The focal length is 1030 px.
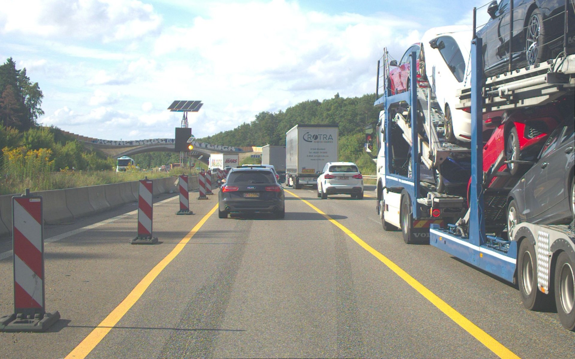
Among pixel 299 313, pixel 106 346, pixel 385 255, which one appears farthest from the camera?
pixel 385 255

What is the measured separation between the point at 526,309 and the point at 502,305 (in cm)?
37

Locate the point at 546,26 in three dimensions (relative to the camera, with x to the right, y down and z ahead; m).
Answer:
(2.90, -1.64, 11.38)

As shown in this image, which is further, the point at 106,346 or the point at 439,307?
the point at 439,307

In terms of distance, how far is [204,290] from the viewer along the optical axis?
12492 mm

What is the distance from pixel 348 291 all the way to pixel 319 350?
373 cm

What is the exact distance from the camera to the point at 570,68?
9.89 meters

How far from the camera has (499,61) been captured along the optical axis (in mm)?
12872

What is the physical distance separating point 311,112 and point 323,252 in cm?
4570

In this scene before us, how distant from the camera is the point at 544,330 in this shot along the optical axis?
951 cm

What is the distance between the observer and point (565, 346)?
28.7ft

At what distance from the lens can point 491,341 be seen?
906 centimetres

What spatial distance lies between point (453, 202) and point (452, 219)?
1.16 metres

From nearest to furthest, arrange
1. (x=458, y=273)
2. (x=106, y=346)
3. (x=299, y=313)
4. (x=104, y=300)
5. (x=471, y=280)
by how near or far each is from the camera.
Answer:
1. (x=106, y=346)
2. (x=299, y=313)
3. (x=104, y=300)
4. (x=471, y=280)
5. (x=458, y=273)

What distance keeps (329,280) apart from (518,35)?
13.3 feet

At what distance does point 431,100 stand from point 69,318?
9721 mm

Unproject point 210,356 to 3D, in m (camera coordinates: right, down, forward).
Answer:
(-0.60, 1.43, 8.18)

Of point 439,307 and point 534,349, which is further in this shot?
point 439,307

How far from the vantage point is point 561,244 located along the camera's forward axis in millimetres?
9753

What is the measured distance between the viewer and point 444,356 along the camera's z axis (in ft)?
27.4

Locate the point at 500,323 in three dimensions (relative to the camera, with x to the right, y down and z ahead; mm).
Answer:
(2117, 1444, 10088)

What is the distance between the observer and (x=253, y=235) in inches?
853

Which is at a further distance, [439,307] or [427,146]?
[427,146]
